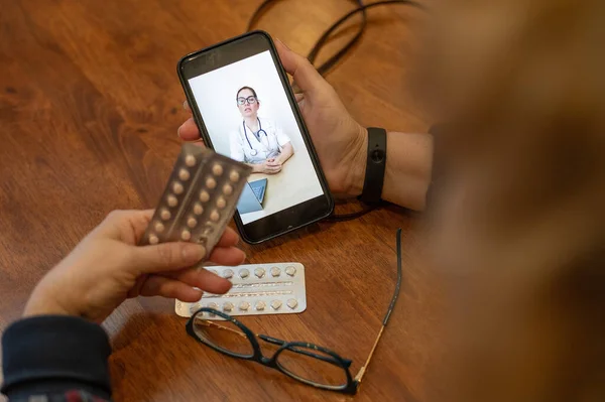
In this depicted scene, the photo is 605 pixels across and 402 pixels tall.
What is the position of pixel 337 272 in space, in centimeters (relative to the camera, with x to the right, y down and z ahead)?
(3, 7, 46)

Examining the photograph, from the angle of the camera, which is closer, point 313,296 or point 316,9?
point 313,296

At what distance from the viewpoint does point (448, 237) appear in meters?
0.31

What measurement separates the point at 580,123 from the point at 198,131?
376 mm

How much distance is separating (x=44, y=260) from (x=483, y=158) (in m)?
0.41

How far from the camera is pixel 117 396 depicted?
40 centimetres

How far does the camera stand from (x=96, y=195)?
0.51 metres

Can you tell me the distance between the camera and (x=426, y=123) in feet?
1.37

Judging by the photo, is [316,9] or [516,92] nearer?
[516,92]

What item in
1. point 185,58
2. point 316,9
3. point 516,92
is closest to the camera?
point 516,92

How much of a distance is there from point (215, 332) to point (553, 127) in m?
0.32

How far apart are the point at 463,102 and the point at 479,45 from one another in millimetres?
31

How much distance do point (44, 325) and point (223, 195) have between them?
15cm

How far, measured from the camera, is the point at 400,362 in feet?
1.36

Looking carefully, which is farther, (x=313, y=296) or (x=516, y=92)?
(x=313, y=296)

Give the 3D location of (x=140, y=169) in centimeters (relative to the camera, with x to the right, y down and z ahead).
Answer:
(-17, -3, 52)

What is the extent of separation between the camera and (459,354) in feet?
1.05

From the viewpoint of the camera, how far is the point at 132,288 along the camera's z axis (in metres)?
0.42

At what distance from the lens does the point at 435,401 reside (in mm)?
374

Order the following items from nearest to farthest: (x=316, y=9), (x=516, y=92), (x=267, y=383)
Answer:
(x=516, y=92) < (x=267, y=383) < (x=316, y=9)

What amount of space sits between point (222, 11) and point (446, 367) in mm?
491

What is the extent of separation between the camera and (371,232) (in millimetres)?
489

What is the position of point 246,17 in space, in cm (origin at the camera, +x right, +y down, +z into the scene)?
(-7, -23, 62)
